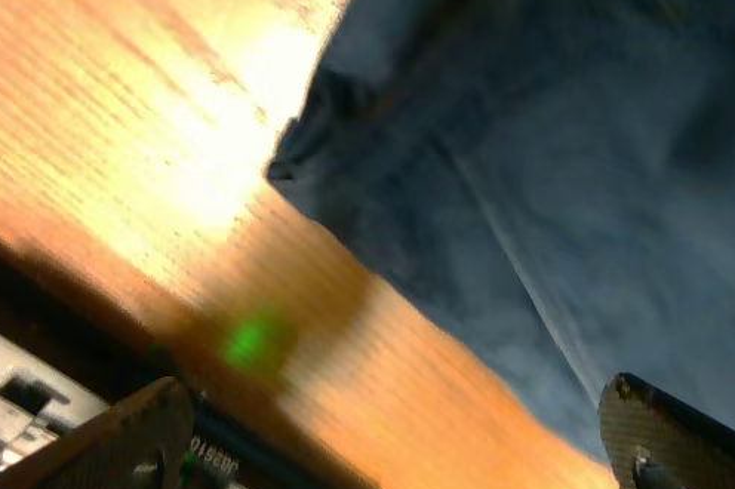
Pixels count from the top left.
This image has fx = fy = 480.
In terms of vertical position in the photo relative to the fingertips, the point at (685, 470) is further down.
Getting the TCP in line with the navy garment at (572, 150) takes 53 millimetres to the right and 32 millimetres up.
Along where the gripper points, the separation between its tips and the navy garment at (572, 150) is 67 millimetres.
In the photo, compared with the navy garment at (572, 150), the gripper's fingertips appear lower.
